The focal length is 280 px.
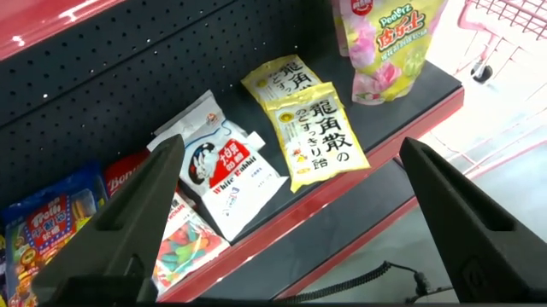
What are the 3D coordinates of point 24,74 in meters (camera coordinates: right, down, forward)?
(-0.344, -0.119, 0.387)

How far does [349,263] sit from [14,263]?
2.571 ft

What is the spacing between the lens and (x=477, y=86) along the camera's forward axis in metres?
1.053

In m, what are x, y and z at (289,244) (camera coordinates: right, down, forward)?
(0.045, 0.243, 0.815)

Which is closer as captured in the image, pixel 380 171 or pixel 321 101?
pixel 321 101

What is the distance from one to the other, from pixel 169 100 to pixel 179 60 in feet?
0.270

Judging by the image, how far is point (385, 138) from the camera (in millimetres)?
496

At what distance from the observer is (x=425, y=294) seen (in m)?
0.807

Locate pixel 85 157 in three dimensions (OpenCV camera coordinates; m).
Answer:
(-0.349, -0.006, 0.519)

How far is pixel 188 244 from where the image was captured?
1.432 feet

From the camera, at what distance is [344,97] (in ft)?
1.791

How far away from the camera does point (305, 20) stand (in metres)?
0.582

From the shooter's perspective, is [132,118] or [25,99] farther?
[132,118]

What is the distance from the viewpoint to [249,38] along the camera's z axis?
541 mm

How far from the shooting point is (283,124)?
0.508 metres

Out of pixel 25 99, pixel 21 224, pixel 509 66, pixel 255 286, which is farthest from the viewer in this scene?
pixel 509 66

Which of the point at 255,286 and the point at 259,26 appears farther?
the point at 255,286

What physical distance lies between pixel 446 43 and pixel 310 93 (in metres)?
0.646

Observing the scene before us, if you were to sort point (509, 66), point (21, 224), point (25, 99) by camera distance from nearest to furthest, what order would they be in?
1. point (25, 99)
2. point (21, 224)
3. point (509, 66)

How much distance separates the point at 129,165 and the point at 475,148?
101.8 cm

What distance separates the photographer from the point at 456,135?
97.5 centimetres

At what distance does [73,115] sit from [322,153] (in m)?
0.414

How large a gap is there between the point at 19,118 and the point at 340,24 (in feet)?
1.830
